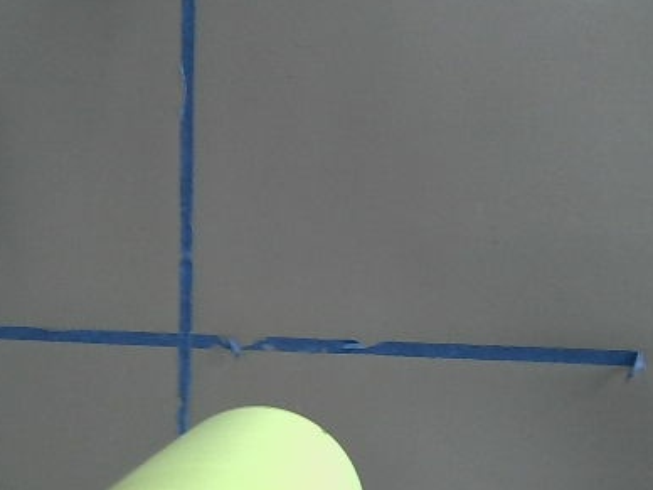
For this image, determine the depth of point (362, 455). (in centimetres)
Around 53.1 centimetres.

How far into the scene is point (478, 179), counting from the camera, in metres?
The depth is 0.517 metres.

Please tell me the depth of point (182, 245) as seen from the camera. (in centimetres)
It's 55.1 centimetres away.

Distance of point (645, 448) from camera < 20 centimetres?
No

